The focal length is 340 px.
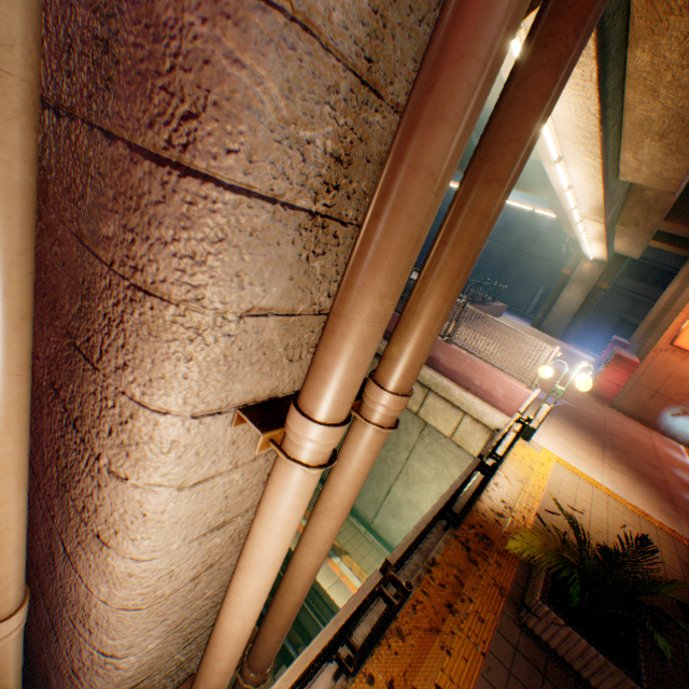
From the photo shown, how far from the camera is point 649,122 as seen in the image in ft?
21.4

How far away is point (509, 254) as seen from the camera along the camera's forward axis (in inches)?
1594

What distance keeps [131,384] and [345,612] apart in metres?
2.07

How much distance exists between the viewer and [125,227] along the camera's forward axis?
106 centimetres

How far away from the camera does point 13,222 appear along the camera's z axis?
960mm

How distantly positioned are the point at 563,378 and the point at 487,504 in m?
12.7

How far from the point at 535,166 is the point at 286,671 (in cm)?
2225

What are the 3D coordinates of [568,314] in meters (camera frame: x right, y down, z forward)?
(16.93, -2.23, 25.98)

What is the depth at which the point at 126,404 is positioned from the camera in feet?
4.07

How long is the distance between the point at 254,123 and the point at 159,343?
72 cm

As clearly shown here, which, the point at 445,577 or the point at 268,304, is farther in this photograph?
the point at 445,577

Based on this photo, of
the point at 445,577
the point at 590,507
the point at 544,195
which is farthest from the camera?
the point at 544,195

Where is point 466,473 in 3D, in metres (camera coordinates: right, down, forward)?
(1.48, 1.56, 4.18)

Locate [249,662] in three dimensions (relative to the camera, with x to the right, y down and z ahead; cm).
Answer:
(-72, 239, 259)

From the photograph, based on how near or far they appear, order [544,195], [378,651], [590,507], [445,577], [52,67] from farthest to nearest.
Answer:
1. [544,195]
2. [590,507]
3. [445,577]
4. [378,651]
5. [52,67]

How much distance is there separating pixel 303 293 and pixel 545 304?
1204 inches

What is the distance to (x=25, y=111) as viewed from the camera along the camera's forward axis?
881mm

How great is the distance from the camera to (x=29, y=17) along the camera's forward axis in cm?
81

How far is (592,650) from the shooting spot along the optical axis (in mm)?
3482

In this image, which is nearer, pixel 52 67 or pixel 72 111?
pixel 72 111

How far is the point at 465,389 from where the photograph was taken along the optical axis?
976 centimetres

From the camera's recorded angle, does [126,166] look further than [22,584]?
No

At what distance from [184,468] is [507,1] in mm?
1732
